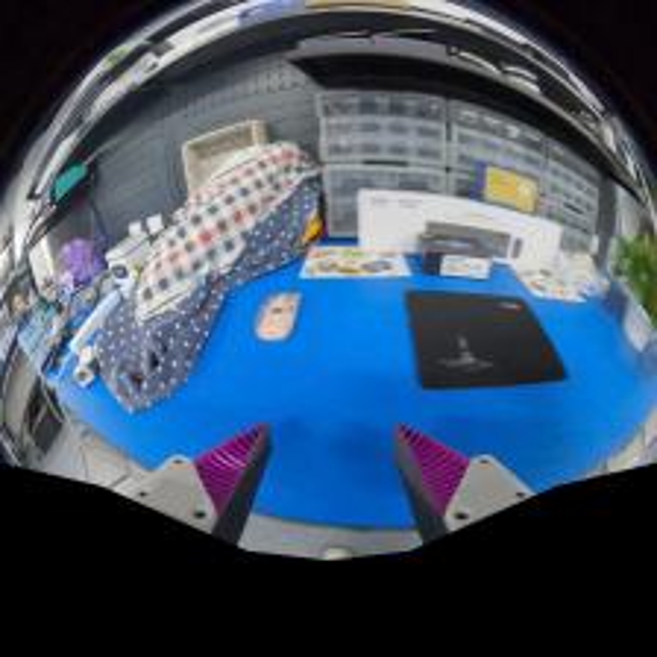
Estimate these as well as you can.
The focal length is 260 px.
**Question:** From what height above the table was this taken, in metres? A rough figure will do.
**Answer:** It's 0.24 m up.

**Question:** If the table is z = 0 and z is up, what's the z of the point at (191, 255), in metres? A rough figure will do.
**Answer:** It's 0.10 m up.

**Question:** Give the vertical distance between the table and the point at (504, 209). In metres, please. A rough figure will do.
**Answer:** Its height is 0.14 m.

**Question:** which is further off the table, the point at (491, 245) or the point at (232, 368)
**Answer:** The point at (491, 245) is higher.

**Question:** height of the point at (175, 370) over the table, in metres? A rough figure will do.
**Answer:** It's 0.02 m up.

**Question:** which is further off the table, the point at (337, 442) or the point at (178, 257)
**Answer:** It's the point at (178, 257).

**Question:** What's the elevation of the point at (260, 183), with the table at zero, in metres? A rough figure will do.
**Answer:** Its height is 0.18 m.

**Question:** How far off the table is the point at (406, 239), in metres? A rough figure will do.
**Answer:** It's 0.04 m up.

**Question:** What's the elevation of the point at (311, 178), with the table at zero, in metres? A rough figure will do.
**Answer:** It's 0.17 m up.

